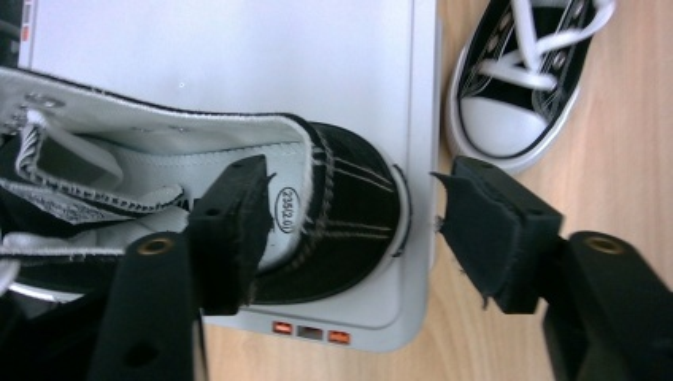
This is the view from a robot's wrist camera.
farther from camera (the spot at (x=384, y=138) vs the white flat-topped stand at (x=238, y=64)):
The white flat-topped stand at (x=238, y=64).
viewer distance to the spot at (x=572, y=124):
28cm.
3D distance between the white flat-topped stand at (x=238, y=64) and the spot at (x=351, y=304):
14cm.
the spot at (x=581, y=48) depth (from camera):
24cm.
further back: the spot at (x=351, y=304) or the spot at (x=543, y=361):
The spot at (x=543, y=361).
